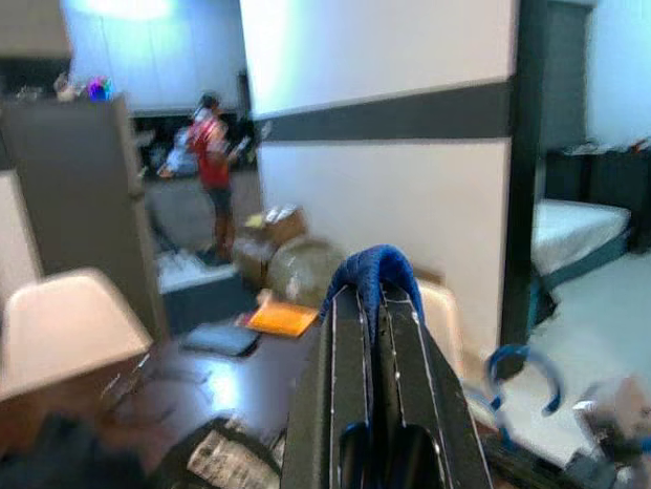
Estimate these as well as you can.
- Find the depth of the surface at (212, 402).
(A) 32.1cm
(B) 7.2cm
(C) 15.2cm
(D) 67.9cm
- D
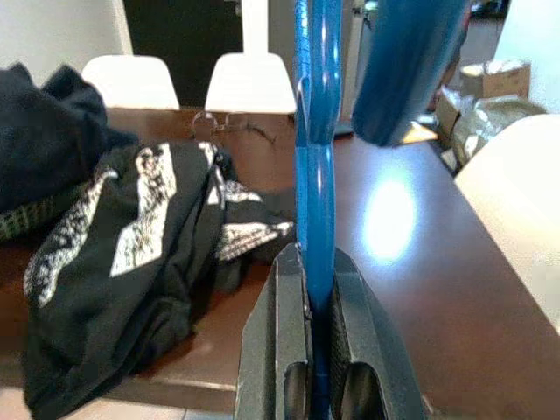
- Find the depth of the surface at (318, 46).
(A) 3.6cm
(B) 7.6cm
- B
